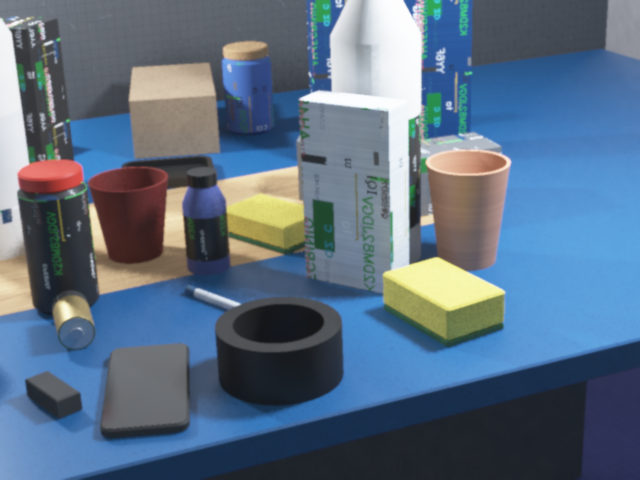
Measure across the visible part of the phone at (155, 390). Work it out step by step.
Physical size ≈ 6.9 cm
Endpoints: (105, 390), (189, 390)
Size in pixels = 189 − 105 = 84 px
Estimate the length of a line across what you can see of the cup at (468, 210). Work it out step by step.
Physical size ≈ 6.9 cm
Endpoints: (432, 210), (502, 210)
Size in pixels = 502 − 432 = 70 px
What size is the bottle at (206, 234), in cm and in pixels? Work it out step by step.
Physical size ≈ 10.9 cm
Endpoints: (201, 167), (209, 274)
Size in pixels = √((209 − 201)² + (274 − 167)²) = 107 px
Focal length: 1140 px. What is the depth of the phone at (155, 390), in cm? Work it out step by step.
Depth = focal length × physical size / size in pixels = 1140 × 6.9 / 84 = 93.6 cm
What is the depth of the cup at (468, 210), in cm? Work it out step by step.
Depth = focal length × physical size / size in pixels = 1140 × 6.9 / 70 = 112.4 cm
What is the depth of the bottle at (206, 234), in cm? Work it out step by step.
Depth = focal length × physical size / size in pixels = 1140 × 10.9 / 107 = 116.1 cm
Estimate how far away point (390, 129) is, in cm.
104.1
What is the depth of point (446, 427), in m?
2.24
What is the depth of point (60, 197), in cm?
103.8
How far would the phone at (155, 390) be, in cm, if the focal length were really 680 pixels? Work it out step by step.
Depth = focal length × physical size / size in pixels = 680 × 6.9 / 84 = 55.9 cm
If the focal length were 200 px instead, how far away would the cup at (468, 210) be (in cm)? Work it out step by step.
Depth = focal length × physical size / size in pixels = 200 × 6.9 / 70 = 19.7 cm
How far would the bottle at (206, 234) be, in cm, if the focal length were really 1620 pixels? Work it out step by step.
Depth = focal length × physical size / size in pixels = 1620 × 10.9 / 107 = 165.0 cm
